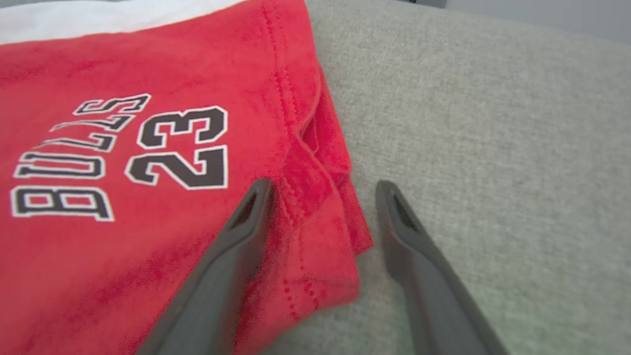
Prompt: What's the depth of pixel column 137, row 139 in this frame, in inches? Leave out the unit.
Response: 5.0

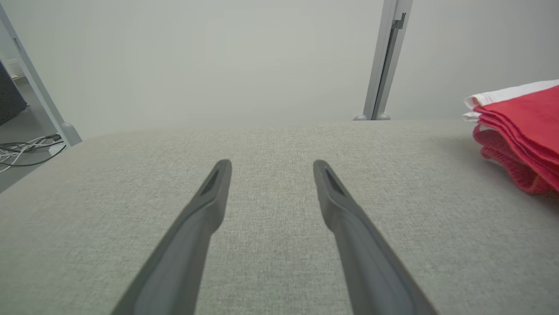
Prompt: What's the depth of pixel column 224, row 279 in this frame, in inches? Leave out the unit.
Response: 5.6

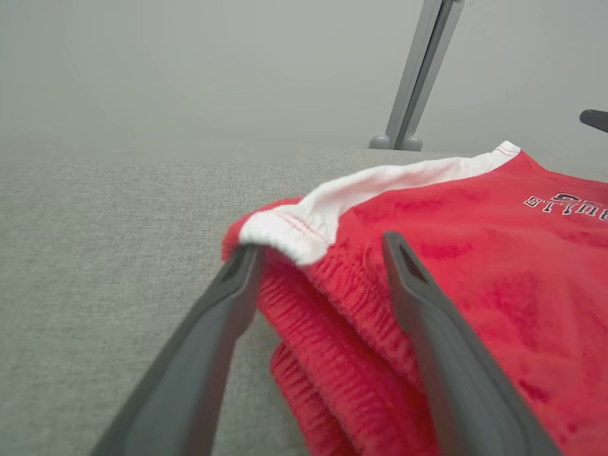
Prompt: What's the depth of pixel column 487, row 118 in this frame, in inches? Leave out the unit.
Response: 22.1

